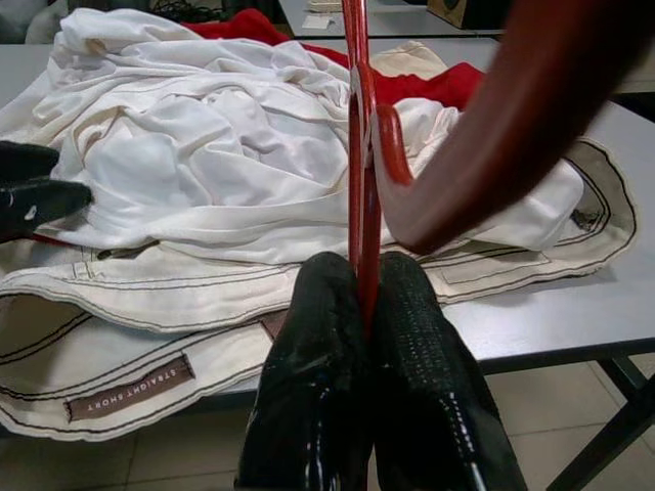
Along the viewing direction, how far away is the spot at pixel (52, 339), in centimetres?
22.1 cm.
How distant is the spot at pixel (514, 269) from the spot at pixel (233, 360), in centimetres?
18.4 cm.
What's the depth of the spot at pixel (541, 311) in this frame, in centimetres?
25.3 cm.
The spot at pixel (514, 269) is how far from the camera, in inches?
10.6 in.
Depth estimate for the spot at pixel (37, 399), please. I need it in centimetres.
19.7 cm.
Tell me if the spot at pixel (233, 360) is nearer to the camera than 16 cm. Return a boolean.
False
